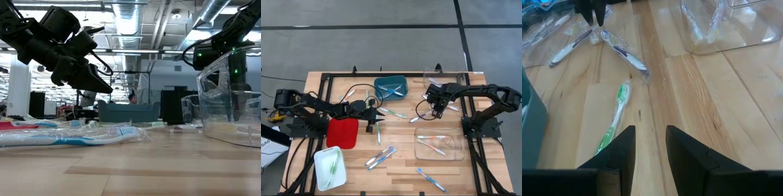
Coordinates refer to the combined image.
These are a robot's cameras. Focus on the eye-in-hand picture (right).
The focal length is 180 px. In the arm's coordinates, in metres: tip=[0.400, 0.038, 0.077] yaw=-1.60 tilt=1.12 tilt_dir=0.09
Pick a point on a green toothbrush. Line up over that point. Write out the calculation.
Green toothbrush: at (609, 135)
Where the gripper would land: (669, 179)
Offset right in the picture ~ -0.064 m
Offset up in the picture ~ 0.053 m
Picture right, in the arm's axes = (cos(yaw), sin(yaw)) = (cos(-1.60), sin(-1.60)) = (-0.029, -1.000)
Picture up, in the arm's axes = (-sin(yaw), cos(yaw)) = (1.000, -0.029)
Move = offset right * picture right + offset up * picture up = -0.064 * (-0.029, -1.000) + 0.053 * (1.000, -0.029) = (0.055, 0.062) m
Target = tip + move = (0.400, 0.038) + (0.055, 0.062) = (0.455, 0.100) m
Distance to move = sqrt(0.055**2 + 0.062**2) = 0.083 m
Lined up before moving (within 0.02 m)? 0.083 >= 0.02, so no
